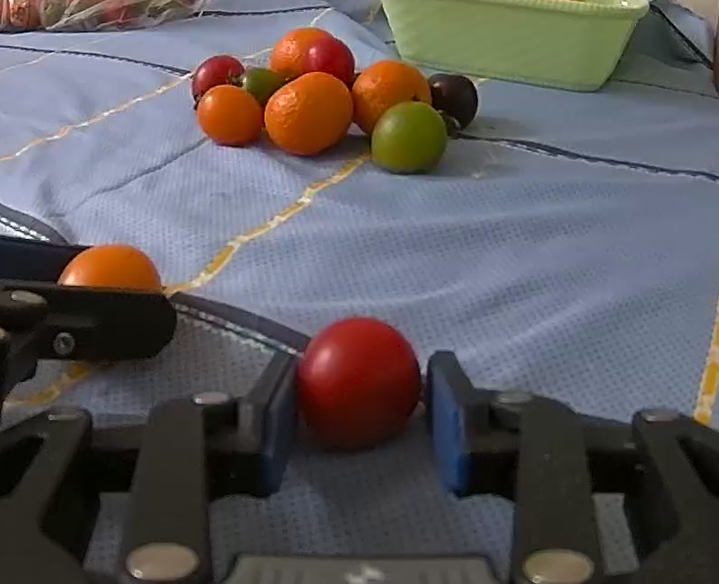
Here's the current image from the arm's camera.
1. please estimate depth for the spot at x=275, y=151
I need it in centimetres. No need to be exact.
29 cm
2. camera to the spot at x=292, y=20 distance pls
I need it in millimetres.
494 mm
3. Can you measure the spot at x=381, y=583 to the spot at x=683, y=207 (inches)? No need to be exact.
9 in
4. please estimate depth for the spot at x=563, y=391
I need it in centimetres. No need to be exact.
17 cm
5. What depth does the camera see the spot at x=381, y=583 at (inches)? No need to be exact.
2 in
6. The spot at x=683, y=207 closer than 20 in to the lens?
yes
